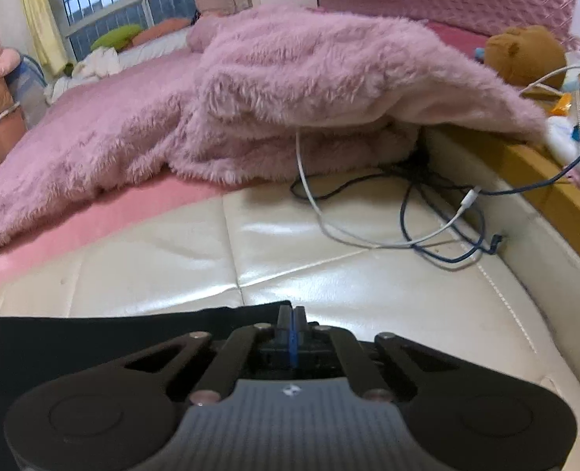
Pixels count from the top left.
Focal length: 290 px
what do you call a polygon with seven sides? a heptagon
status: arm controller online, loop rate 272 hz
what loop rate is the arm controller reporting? it's reporting a loop rate of 272 hz.
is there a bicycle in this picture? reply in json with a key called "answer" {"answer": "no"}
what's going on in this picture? a black gripper is in front of a bed with a cream padded edge, a fluffy pink blanket and some white and dark cables lying on it.
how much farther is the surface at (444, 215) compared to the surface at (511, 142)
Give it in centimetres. 6.3
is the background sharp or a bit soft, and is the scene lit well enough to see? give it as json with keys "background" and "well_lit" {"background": "a bit soft", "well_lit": true}
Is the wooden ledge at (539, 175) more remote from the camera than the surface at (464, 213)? no
